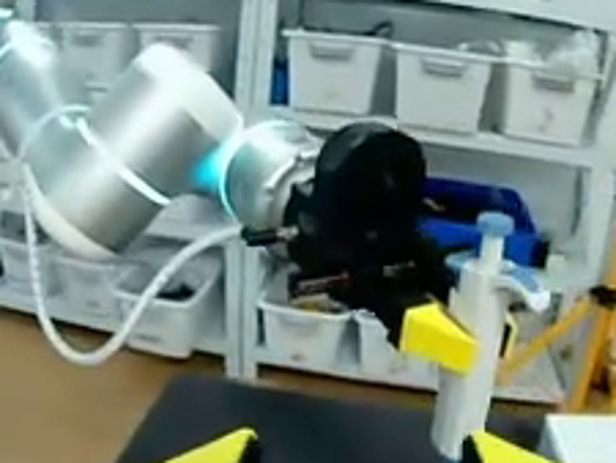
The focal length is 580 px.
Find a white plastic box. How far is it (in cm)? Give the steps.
Position in the image: (442, 83)
Endpoints: (398, 83), (485, 96)
Size in the image = √((485 - 398)² + (96 - 83)²) = 88 px
True size ≈ 24.7 cm
Distance from the camera = focal length · true size / size in the image = 580 · 24.7 / 88 = 162.8 cm
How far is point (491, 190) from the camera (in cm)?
219.0
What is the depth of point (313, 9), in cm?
203.1
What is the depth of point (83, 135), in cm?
39.5
